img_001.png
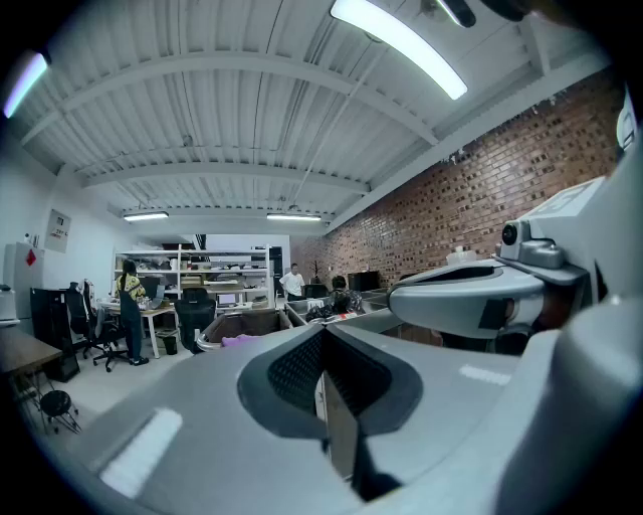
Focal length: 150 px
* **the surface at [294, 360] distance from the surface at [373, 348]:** 4 cm
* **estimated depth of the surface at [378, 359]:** 6 cm
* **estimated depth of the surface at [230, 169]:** 241 cm
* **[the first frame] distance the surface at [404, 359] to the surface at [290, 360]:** 6 cm
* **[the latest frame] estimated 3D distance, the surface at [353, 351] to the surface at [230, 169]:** 330 cm
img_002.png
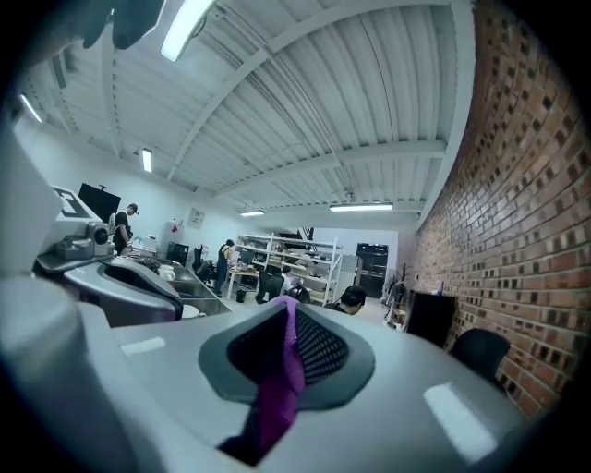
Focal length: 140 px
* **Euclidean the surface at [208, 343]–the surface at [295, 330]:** 7 cm
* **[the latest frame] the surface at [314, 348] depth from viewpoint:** 8 cm
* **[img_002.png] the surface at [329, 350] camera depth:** 7 cm
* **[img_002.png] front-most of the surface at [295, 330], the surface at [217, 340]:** The surface at [217, 340]
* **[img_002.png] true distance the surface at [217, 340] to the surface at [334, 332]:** 6 cm
